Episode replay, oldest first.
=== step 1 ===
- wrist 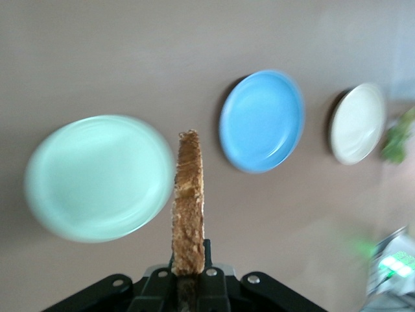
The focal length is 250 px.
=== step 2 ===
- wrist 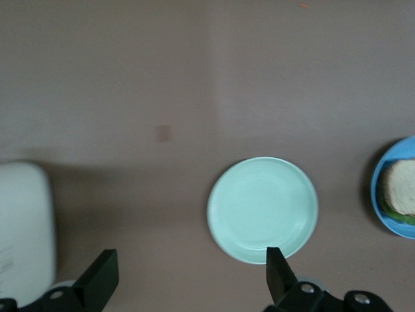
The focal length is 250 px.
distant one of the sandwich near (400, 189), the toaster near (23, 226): the sandwich
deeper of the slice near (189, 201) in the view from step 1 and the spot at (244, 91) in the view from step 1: the spot at (244, 91) in the view from step 1
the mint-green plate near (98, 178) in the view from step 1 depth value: 0.398 meters
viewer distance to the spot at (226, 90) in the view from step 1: 0.474 meters
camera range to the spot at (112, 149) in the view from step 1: 0.397 meters
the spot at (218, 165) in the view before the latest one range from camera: 0.505 meters
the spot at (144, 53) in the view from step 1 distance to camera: 0.393 meters
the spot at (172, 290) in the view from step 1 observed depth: 0.107 meters
